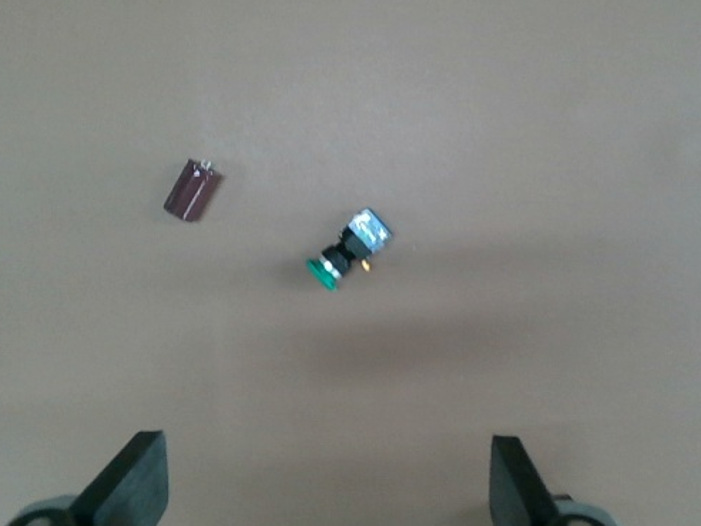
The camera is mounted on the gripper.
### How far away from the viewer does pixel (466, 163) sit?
About 0.509 m from the camera.

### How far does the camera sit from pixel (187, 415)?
It's 0.548 m away.

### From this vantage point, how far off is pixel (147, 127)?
Maybe 0.511 m.

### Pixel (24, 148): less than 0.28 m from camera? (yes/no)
no

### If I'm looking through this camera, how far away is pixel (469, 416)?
Roughly 0.544 m.

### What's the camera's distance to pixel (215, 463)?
0.555 m, roughly.

